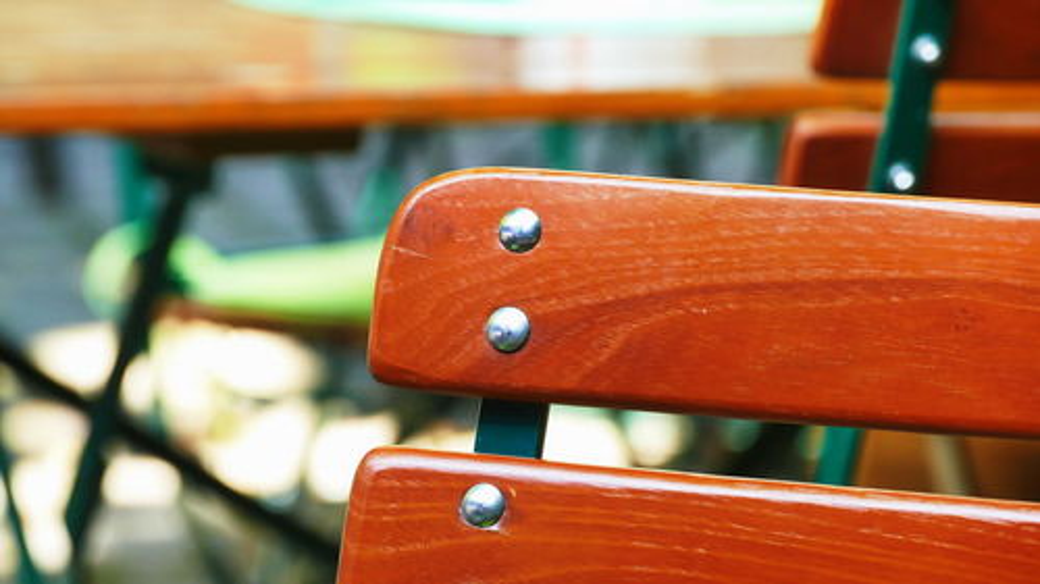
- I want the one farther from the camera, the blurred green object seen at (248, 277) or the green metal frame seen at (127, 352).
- the blurred green object
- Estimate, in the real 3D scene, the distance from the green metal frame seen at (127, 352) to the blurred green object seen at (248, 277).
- 1.7 feet
